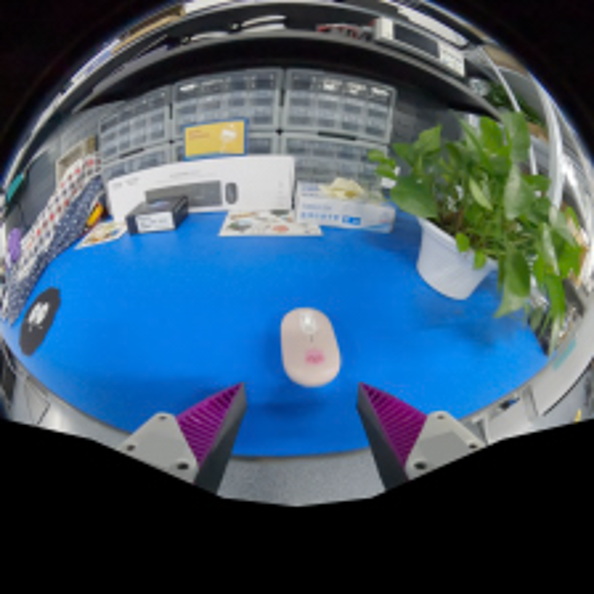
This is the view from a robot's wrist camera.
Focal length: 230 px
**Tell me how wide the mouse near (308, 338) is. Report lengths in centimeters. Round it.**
about 6 centimeters

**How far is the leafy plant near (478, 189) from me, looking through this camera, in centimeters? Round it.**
about 18 centimeters

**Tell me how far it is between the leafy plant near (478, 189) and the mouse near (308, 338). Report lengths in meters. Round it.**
about 0.26 meters

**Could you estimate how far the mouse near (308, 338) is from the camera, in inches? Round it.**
about 9 inches

